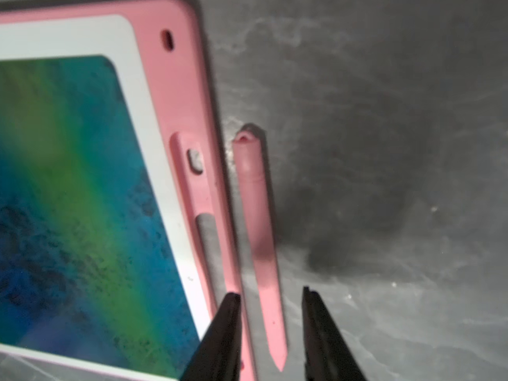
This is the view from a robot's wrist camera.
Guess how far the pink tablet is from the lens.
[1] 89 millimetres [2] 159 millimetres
1
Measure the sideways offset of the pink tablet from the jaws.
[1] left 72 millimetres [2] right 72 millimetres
1
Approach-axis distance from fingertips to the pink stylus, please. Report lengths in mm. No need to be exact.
11 millimetres
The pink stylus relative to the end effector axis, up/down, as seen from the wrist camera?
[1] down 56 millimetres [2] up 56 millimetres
2
